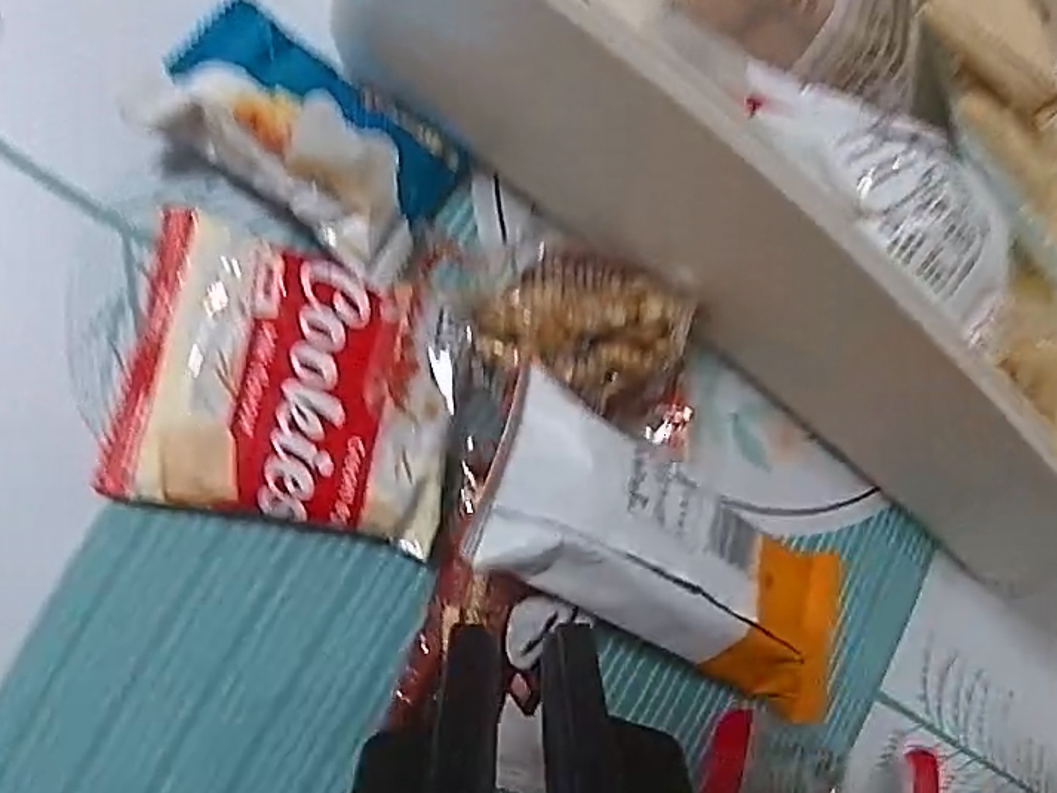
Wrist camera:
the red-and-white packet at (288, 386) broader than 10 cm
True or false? False
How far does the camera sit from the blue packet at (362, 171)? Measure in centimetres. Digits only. 22
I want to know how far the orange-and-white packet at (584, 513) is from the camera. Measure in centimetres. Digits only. 22
